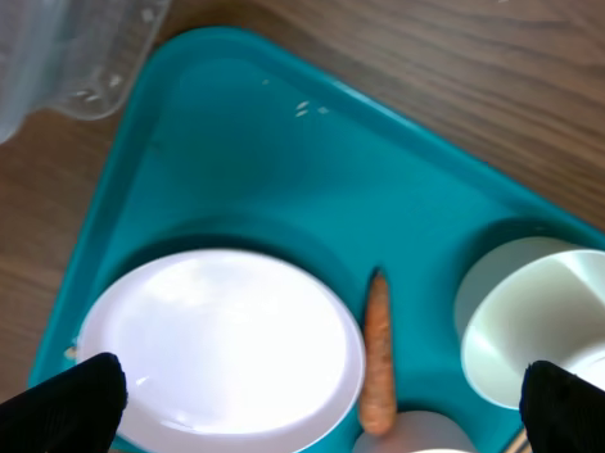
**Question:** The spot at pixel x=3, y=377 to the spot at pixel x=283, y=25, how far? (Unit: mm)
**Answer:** approx. 308 millimetres

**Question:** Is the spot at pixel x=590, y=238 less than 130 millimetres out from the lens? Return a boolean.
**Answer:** false

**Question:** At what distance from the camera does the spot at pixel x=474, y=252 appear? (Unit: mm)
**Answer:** approx. 275 millimetres

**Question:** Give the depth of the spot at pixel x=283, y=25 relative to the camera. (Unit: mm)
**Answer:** approx. 220 millimetres

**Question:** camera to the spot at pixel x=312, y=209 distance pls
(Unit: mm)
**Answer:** approx. 259 millimetres

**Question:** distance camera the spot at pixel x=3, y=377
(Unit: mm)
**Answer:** approx. 306 millimetres

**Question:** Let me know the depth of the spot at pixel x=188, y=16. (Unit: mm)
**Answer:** approx. 217 millimetres

